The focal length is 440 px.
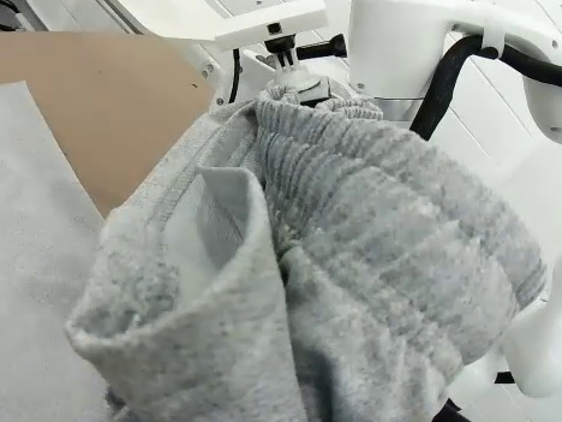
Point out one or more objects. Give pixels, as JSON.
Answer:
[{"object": "pants", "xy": [365, 259]}]

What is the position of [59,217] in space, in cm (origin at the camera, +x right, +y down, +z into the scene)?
(-19.3, 0.7, 34.5)

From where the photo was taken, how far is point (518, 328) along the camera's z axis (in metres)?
0.587

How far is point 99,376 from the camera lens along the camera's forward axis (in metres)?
0.283

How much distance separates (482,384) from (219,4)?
66.99 inches

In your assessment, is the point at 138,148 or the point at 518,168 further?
the point at 518,168

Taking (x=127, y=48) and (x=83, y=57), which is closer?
(x=83, y=57)

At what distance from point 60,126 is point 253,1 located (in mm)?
1504

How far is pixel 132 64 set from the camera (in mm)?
613

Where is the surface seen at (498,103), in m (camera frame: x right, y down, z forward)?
(0.921, -0.434, 1.626)

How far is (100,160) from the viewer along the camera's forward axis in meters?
0.431

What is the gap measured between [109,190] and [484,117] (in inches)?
65.20

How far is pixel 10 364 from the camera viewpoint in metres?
0.236

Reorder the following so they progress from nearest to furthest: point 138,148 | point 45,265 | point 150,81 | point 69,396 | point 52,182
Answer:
point 69,396 → point 45,265 → point 52,182 → point 138,148 → point 150,81

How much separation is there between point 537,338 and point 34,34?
83.0 cm

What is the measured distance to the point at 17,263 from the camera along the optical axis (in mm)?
286

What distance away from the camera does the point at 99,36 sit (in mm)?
590

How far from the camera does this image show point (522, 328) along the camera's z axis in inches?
22.82
